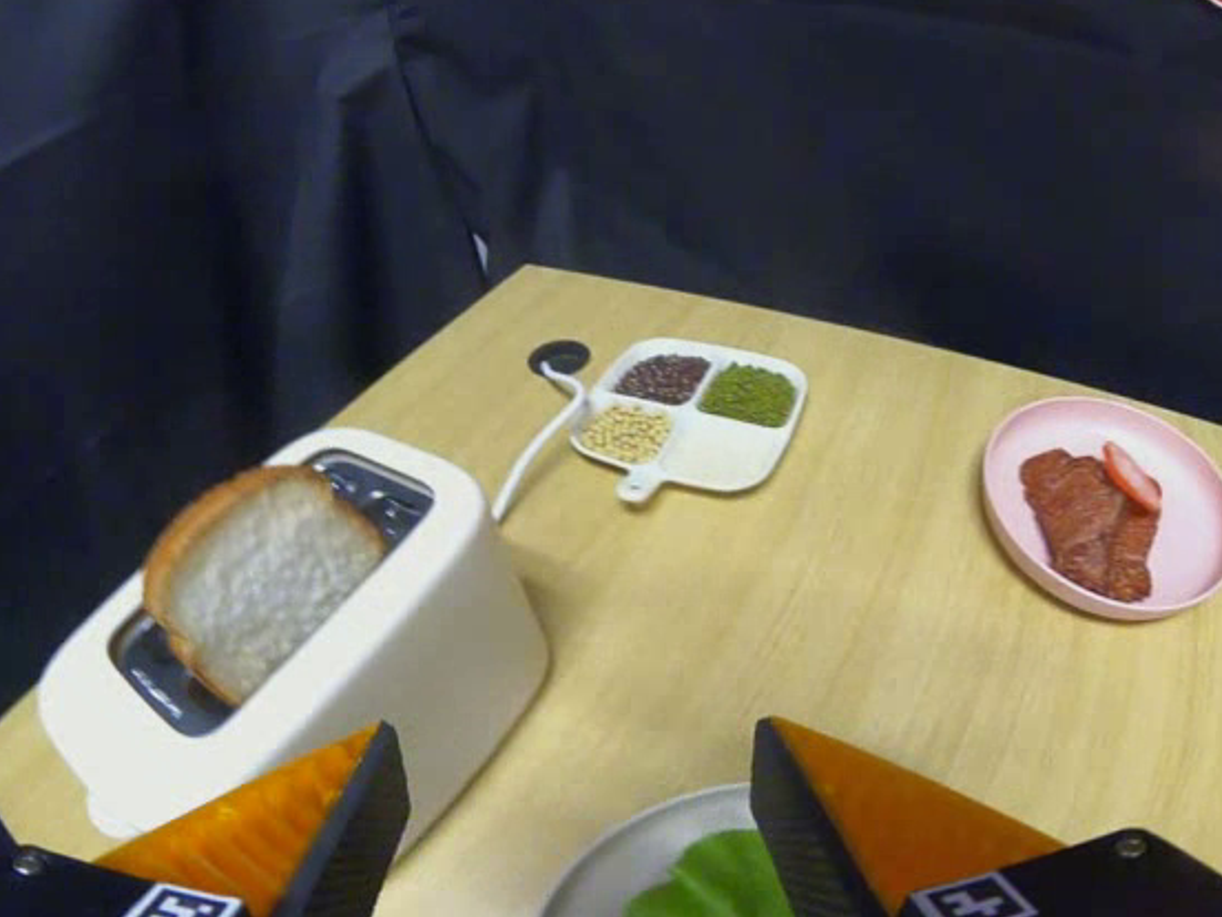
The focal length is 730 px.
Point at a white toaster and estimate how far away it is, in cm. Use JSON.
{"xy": [428, 658], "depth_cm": 26.5}
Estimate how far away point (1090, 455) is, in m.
0.40
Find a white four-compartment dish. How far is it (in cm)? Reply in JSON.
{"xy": [722, 452], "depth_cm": 49.1}
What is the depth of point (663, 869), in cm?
27.5
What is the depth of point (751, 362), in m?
0.57
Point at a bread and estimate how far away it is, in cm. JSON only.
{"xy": [260, 559], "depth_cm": 22.8}
